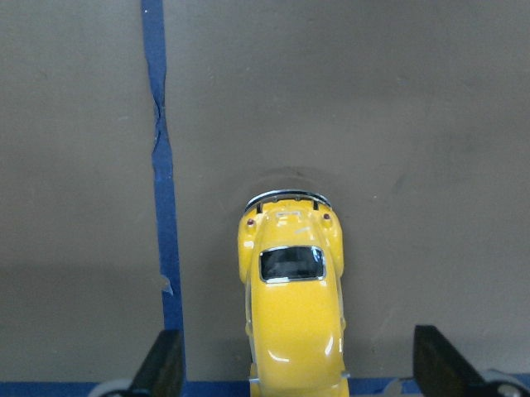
> From the fingertips, how would one move along the gripper's axes to arrive at the car in cm? Digits only. Count right and up and forward as positive.
-0.2, 4.1, 0.9
